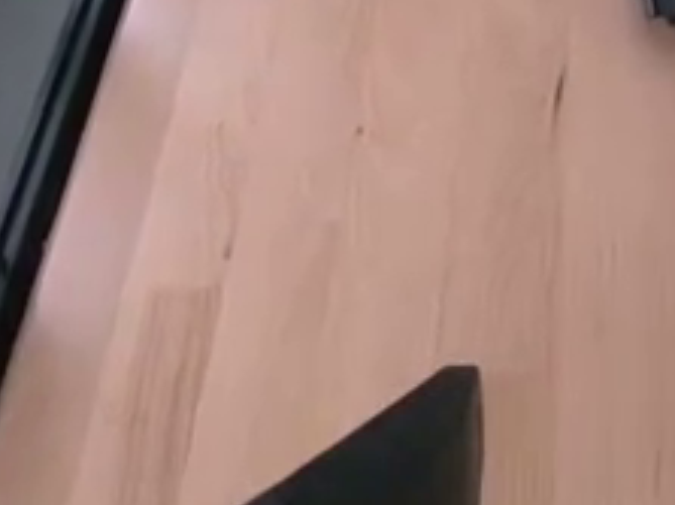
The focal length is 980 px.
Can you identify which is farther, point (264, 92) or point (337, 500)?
point (264, 92)

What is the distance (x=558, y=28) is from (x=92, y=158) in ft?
0.731

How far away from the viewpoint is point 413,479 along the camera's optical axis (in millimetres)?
77

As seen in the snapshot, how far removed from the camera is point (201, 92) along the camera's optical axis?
19.09 inches

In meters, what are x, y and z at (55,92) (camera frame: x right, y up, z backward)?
(-0.131, 0.077, -0.520)

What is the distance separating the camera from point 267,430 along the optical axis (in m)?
0.378

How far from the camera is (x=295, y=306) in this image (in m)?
0.402

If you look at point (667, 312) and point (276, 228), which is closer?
point (667, 312)

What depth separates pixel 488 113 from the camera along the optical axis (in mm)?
412

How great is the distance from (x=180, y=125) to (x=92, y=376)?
12.3cm

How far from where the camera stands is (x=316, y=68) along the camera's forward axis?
46.4 centimetres

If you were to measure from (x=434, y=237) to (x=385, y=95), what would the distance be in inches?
3.19

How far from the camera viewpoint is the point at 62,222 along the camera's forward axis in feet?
1.563

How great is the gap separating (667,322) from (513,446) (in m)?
0.070

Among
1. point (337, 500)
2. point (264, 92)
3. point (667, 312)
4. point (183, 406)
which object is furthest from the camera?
point (264, 92)

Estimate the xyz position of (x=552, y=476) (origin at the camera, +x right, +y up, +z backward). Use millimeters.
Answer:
(72, -76, -324)

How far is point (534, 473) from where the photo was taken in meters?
0.326

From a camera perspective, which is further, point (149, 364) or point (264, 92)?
point (264, 92)

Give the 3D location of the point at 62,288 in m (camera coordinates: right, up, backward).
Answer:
(-0.113, -0.016, -0.456)

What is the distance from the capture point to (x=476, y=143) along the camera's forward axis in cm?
40.6

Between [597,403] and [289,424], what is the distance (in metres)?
0.116

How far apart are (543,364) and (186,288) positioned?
158mm

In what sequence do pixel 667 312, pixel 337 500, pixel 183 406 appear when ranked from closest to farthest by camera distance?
pixel 337 500 < pixel 667 312 < pixel 183 406
